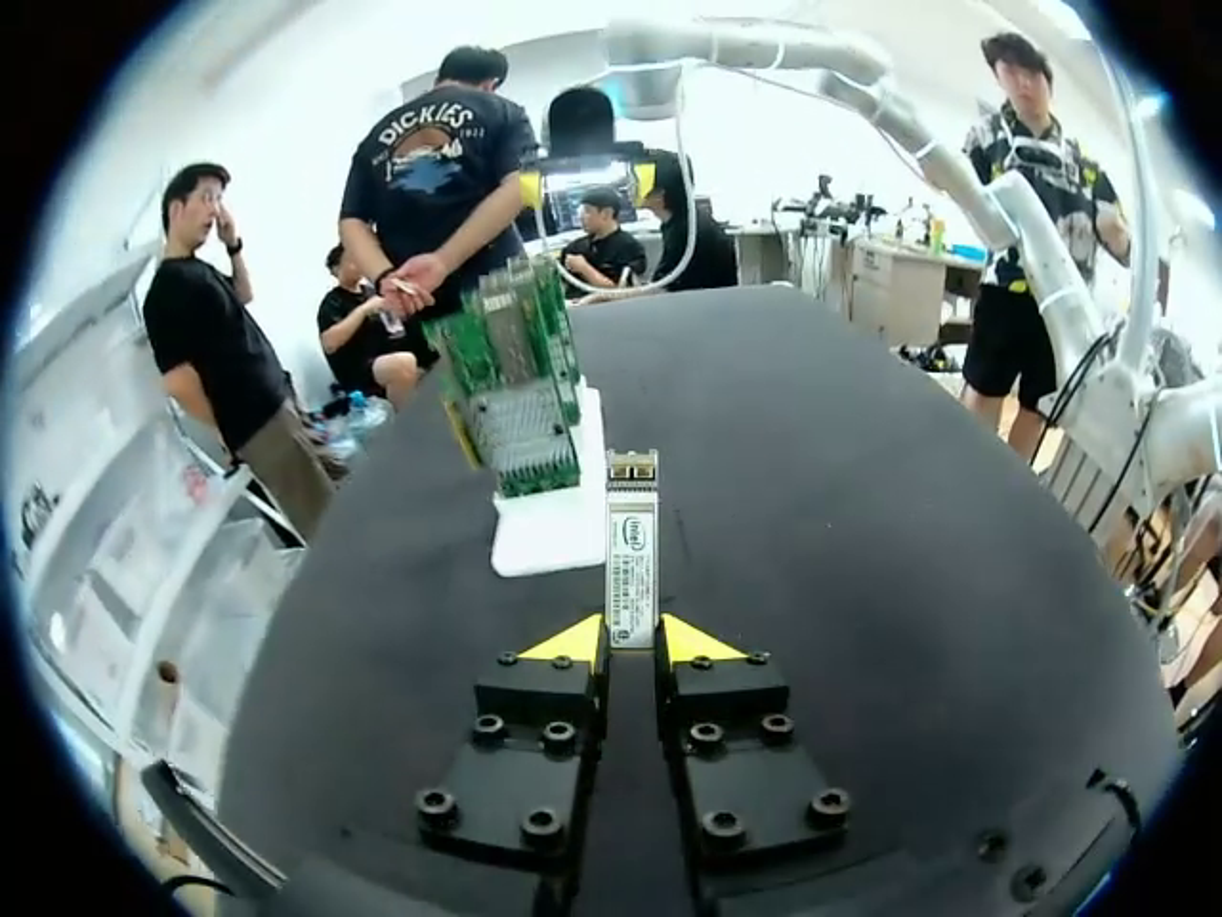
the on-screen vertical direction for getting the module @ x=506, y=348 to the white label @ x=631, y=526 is down
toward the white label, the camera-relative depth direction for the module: closer
